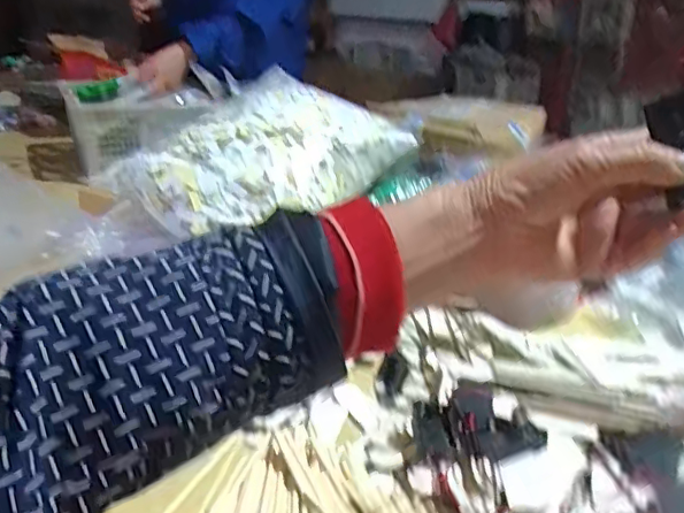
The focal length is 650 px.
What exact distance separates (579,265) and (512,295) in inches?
18.29

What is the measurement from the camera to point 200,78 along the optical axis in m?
1.434

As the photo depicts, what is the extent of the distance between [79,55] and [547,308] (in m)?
1.176

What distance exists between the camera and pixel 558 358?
0.639 m

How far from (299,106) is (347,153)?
9.3 centimetres

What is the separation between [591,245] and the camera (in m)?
0.363

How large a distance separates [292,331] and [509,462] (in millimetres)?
269

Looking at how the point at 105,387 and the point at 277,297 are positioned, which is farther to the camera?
the point at 277,297

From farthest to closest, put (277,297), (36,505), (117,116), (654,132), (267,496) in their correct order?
(117,116) > (267,496) > (654,132) > (277,297) > (36,505)

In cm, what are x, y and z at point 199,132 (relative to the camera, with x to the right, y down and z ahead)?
(-17.1, -14.8, 77.0)

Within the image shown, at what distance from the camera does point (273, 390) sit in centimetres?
30.0

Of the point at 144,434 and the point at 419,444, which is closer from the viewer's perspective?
the point at 144,434

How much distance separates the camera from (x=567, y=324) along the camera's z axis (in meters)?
0.826

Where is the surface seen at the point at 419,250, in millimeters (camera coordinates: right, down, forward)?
(39, -3, 332)

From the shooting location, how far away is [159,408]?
0.264m

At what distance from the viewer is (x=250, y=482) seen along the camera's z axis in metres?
0.502

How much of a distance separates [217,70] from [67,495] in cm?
134.0

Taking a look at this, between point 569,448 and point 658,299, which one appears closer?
point 569,448

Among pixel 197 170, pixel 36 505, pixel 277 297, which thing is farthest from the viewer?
pixel 197 170

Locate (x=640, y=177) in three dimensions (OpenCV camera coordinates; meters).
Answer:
(0.149, -0.039, 0.325)

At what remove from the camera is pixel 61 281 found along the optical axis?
0.911 ft

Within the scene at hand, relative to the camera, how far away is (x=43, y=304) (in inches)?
10.54

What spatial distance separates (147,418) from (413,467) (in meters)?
0.293
